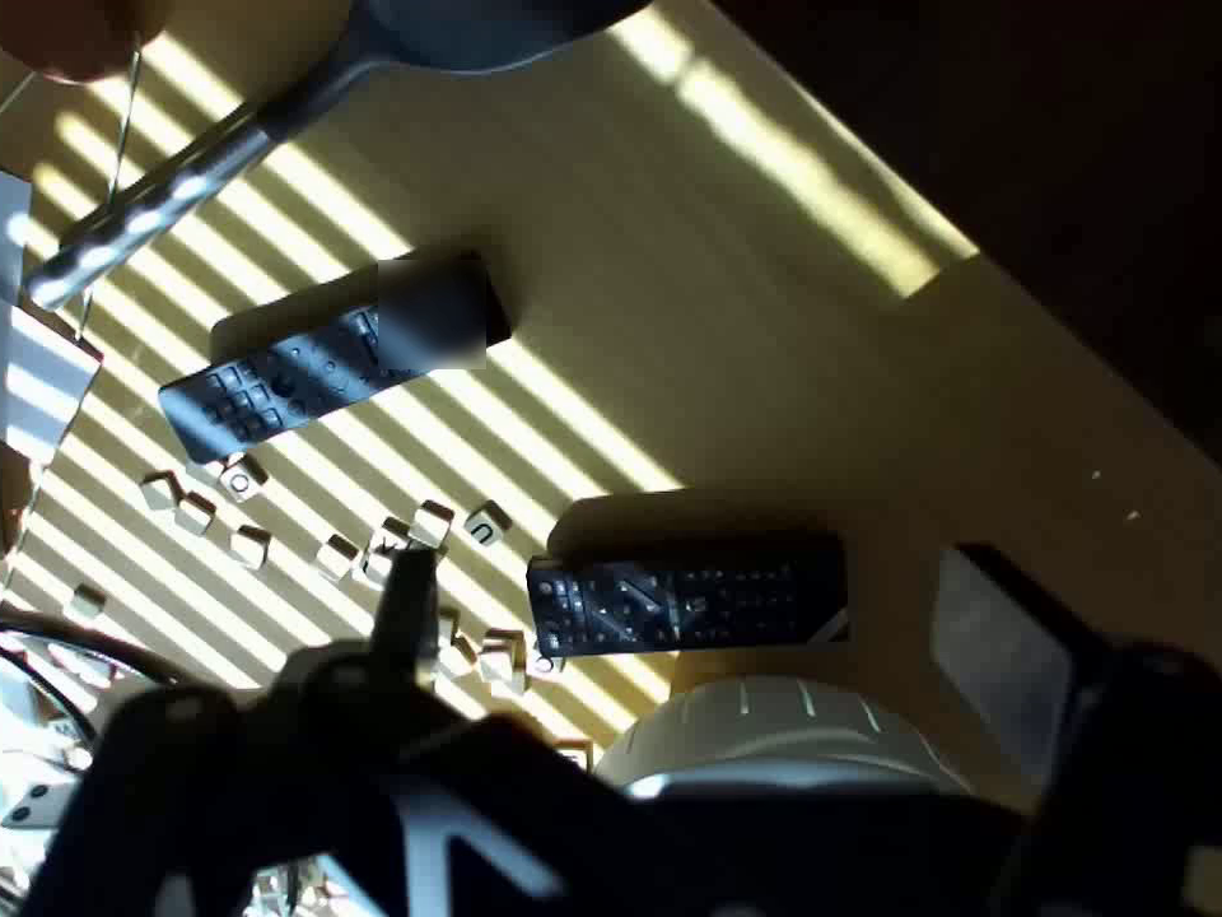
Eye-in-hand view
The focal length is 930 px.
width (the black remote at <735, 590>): 5.4 centimeters
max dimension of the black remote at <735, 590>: 15.7 centimeters
